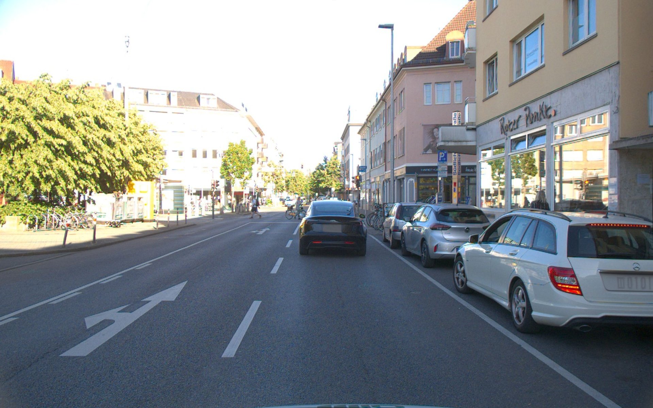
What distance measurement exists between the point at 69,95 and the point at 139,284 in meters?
20.1

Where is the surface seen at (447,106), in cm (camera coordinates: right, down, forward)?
(877, -677, 4156)

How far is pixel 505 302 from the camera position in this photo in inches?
289

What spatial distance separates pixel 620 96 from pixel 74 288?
39.7 feet

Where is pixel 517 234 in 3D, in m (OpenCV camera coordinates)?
(2.51, 0.44, 7.45)

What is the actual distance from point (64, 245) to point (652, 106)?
695 inches

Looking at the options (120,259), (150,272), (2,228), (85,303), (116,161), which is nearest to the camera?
(85,303)

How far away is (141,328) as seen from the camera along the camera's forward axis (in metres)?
6.46

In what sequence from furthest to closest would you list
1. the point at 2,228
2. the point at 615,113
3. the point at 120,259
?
the point at 2,228 > the point at 120,259 > the point at 615,113

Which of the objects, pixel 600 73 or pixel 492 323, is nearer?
pixel 492 323

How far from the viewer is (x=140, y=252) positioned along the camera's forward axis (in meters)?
16.5

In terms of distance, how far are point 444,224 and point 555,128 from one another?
6077mm

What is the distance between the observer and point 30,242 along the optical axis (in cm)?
1966

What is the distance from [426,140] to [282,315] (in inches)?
1423

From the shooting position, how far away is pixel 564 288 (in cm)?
585

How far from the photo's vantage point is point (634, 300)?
5.68 m

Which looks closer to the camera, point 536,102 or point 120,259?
point 120,259

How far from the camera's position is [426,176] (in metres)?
42.4

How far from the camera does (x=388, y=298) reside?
8.68m

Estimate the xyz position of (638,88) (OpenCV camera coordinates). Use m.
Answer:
(7.03, -2.45, 12.58)

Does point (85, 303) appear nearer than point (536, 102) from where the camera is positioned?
Yes

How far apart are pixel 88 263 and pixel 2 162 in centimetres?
1295

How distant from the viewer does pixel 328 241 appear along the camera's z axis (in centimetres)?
1421
